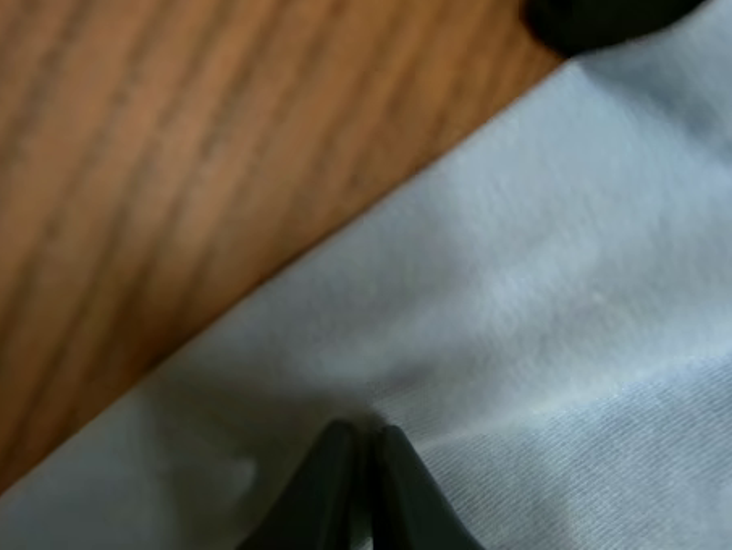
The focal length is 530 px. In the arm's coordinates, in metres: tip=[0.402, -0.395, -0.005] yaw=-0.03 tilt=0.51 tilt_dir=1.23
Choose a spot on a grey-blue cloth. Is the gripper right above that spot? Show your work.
Grey-blue cloth: pixel (592, 308)
Going straight down, the gripper lands at: (360, 445)
Offset right in the image ~ 0.048 m
Offset up in the image ~ 0.024 m
Image right, in the arm's axes = (cos(yaw), sin(yaw)) = (cos(-0.03), sin(-0.03)) = (1.000, -0.030)
Image up, in the arm's axes = (-sin(yaw), cos(yaw)) = (0.030, 1.000)
Move = offset right * image right + offset up * image up = 0.048 * (1.000, -0.030) + 0.024 * (0.030, 1.000) = (0.049, 0.023) m
Goal = tip + move = (0.402, -0.395) + (0.049, 0.023) = (0.451, -0.372) m
Length of the move = sqrt(0.049**2 + 0.023**2) = 0.054 m
Lined up (within 0.02 m)? 0.054 >= 0.02, so no
